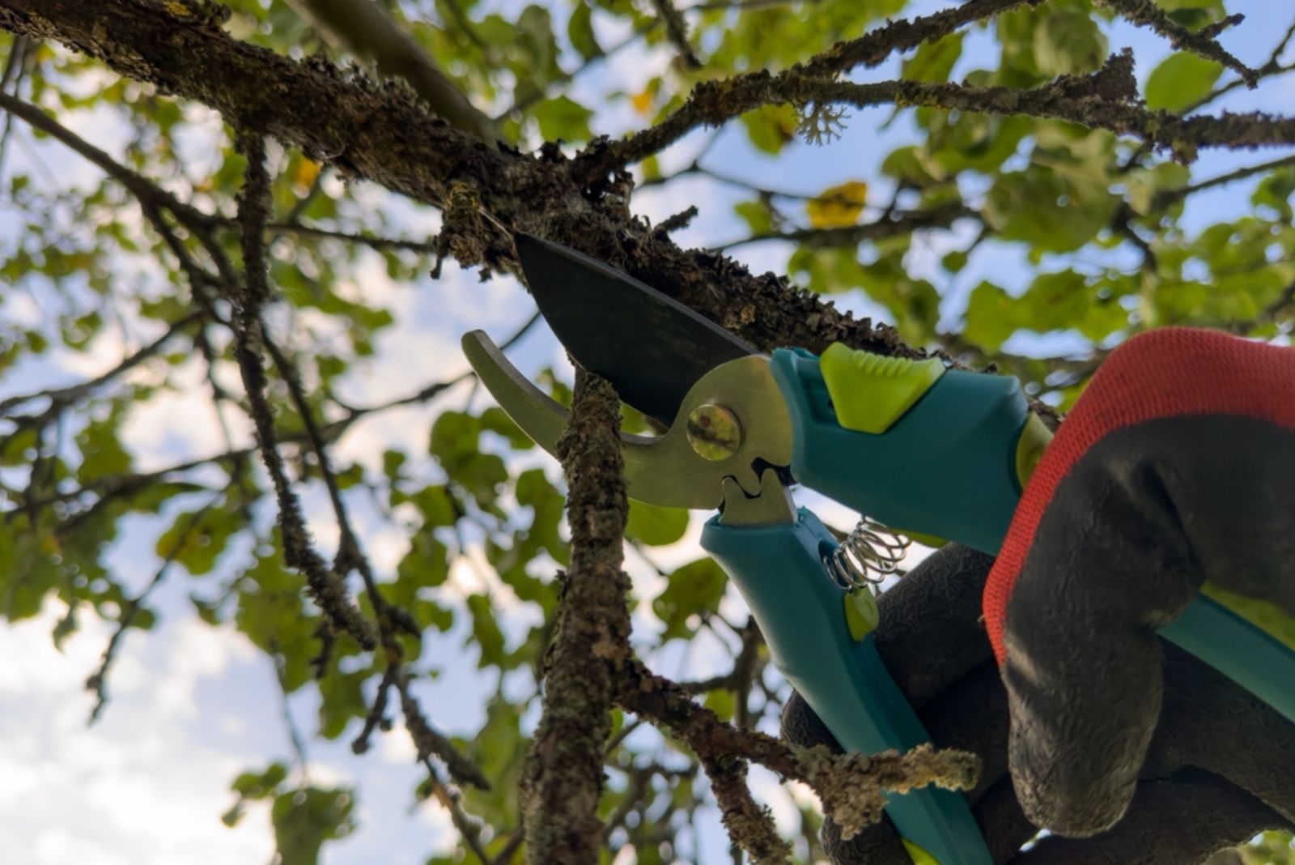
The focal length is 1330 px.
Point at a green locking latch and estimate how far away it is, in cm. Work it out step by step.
Pixel: (874, 386)
Edge pixels: (828, 386), (939, 380)
Apparent size = √((939 − 828)² + (386 − 380)²) = 111 px
Actual size ≈ 2.3 cm
Distance = focal length × actual size ÷ apparent size = 1330 × 2.3 ÷ 111 = 27.6 cm
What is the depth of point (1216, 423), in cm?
24.6
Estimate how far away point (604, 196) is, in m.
0.338
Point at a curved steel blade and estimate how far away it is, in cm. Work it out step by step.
Pixel: (670, 449)
Edge pixels: (468, 361), (789, 454)
Apparent size = √((789 − 468)² + (454 − 361)²) = 334 px
Actual size ≈ 8.1 cm
Distance = focal length × actual size ÷ apparent size = 1330 × 8.1 ÷ 334 = 32.3 cm
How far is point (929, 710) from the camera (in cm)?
32.2
